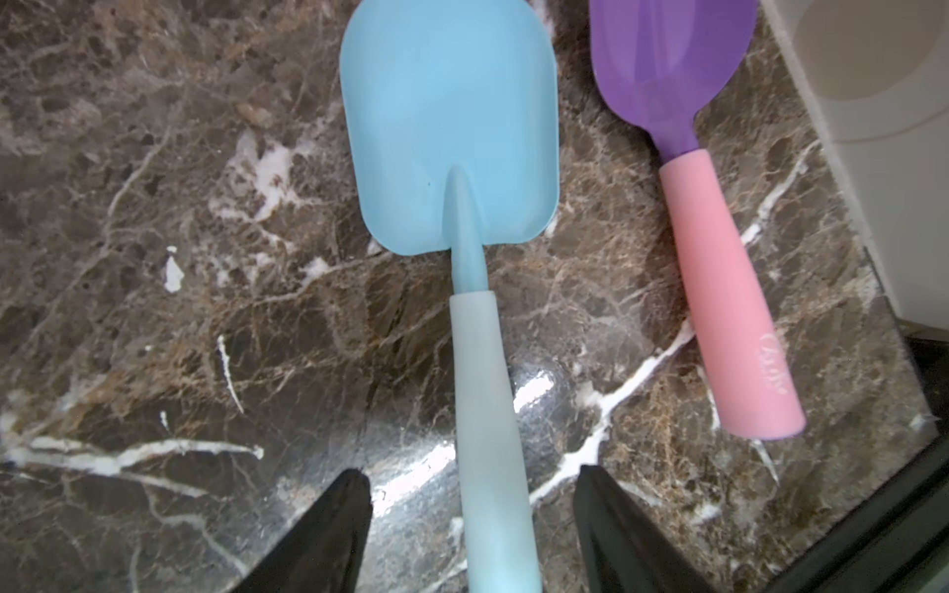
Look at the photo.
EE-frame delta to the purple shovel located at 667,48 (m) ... 0.076 right; 0.111 up; 0.096 forward
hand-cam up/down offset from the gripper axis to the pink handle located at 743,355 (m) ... 0.016 up
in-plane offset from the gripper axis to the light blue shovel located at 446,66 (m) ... 0.010 left; 0.102 up
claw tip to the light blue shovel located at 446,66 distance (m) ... 0.121
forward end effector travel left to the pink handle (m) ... 0.036
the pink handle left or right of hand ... right
